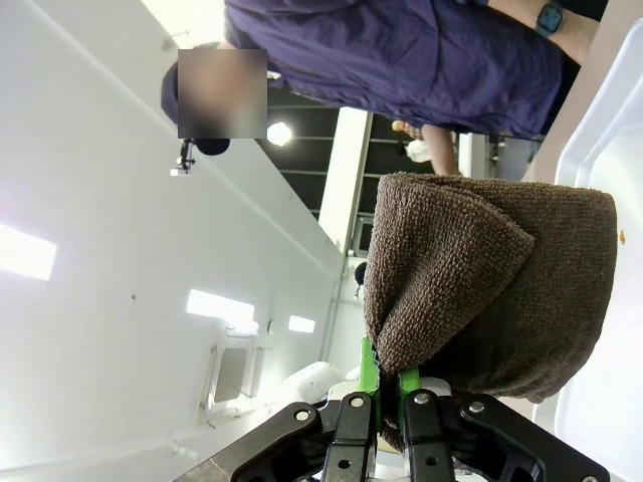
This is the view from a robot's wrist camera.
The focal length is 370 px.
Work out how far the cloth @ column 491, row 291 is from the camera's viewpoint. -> ~0.10m
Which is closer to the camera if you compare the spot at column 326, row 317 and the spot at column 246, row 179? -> the spot at column 246, row 179
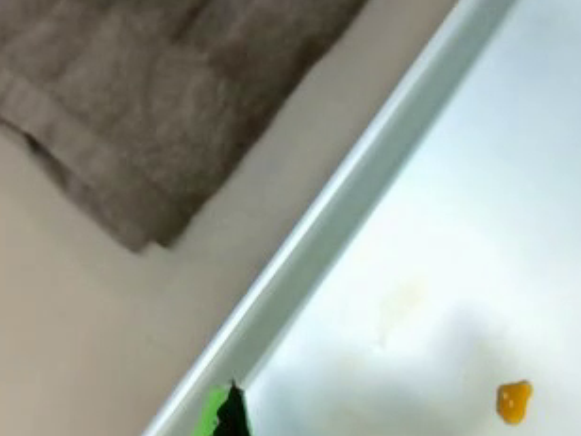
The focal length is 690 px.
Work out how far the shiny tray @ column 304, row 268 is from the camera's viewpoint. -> ~0.23m
